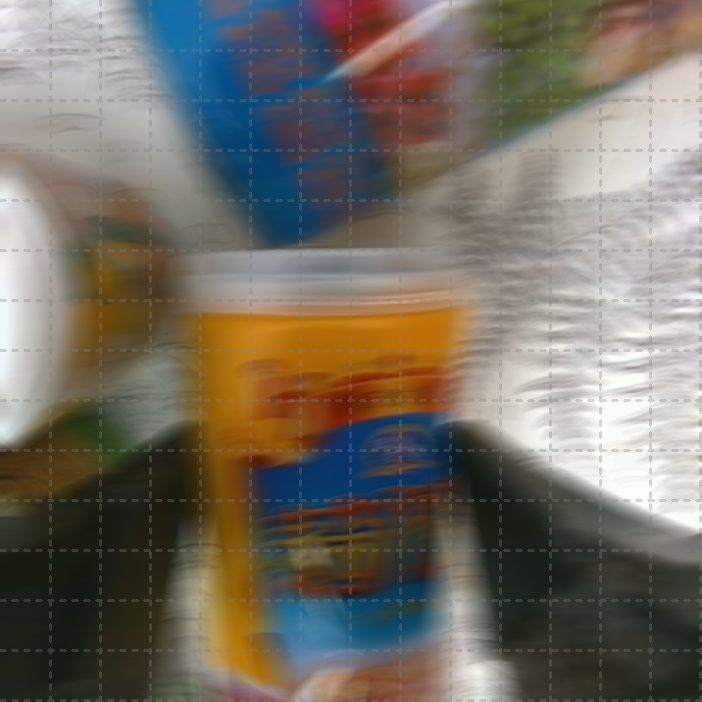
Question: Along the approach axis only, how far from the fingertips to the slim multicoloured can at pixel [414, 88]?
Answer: 0.8 inches.

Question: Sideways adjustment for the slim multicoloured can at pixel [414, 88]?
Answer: 0.6 inches to the right.

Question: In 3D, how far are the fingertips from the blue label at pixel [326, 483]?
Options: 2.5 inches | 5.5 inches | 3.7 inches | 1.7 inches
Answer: 1.7 inches

